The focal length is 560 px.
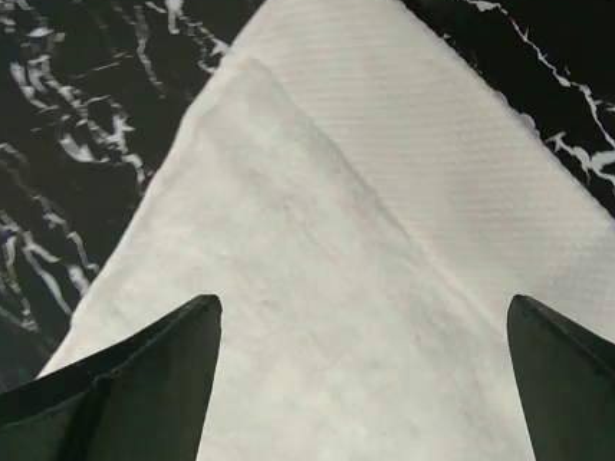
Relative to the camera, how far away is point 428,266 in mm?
265

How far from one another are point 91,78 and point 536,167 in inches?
9.93

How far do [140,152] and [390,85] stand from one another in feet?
0.52

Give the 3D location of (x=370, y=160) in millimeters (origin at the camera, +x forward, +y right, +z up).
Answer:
(265, 30, 33)

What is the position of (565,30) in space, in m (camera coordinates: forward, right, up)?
(0.211, 0.101, 0.079)

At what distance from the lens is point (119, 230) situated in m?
0.36

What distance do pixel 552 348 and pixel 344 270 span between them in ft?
0.59

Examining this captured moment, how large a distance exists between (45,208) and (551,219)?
316mm

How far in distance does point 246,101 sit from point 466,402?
188mm

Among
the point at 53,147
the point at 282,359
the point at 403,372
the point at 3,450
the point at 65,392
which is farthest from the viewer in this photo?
the point at 53,147

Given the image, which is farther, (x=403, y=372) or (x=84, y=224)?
(x=84, y=224)

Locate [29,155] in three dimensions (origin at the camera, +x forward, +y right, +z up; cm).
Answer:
(38.0, -17.7, 4.8)

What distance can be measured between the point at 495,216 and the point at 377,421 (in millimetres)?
133

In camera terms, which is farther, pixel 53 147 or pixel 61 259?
pixel 61 259

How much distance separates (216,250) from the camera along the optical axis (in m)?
0.33

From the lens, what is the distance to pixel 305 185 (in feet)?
0.94

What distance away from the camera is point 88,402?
85mm

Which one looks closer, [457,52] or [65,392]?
[65,392]

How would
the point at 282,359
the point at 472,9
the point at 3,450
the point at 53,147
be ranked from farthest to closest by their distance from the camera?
the point at 53,147, the point at 282,359, the point at 472,9, the point at 3,450

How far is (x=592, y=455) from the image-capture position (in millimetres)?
91

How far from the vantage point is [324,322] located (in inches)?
11.90

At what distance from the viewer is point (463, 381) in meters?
0.27

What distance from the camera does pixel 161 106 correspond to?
1.045 feet
